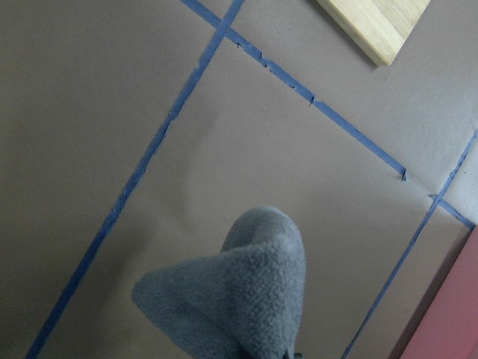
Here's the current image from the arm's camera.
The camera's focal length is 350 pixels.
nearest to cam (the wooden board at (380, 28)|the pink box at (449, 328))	the wooden board
